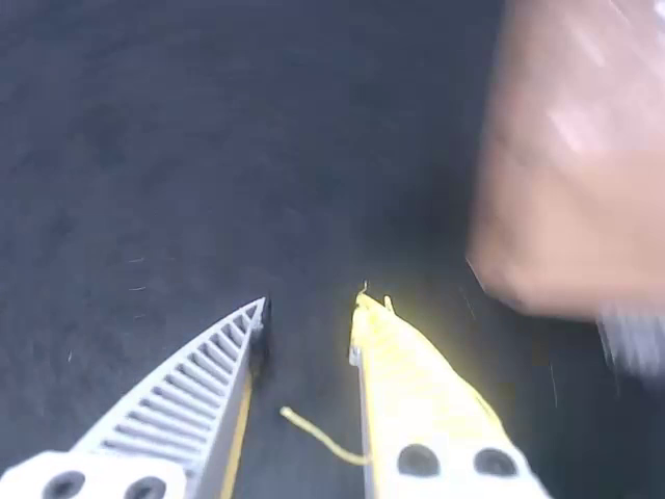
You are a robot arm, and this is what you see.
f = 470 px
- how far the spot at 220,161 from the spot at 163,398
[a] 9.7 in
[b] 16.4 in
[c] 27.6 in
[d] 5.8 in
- d
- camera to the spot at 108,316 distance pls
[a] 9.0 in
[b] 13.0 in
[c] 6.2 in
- a
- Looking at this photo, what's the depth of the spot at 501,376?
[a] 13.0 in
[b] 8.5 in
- b
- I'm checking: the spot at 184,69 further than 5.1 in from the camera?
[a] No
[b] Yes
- b
